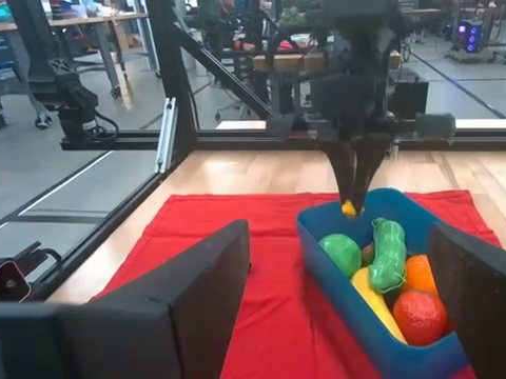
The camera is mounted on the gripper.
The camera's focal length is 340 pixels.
Prompt: Along the approach direction, how far must the gripper still advance to reach the blue tupperware? Roughly is fine.
Response: 3 inches.

Prompt: Does the blue tupperware lie on the left-hand or right-hand side of the gripper?
Response: Right.

Prompt: I want to point straight at the blue tupperware. In my camera view, up or down?
Response: Down.

